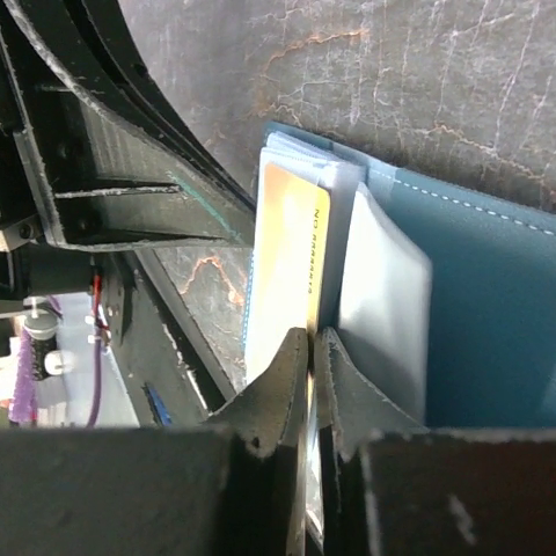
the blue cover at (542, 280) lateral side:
right
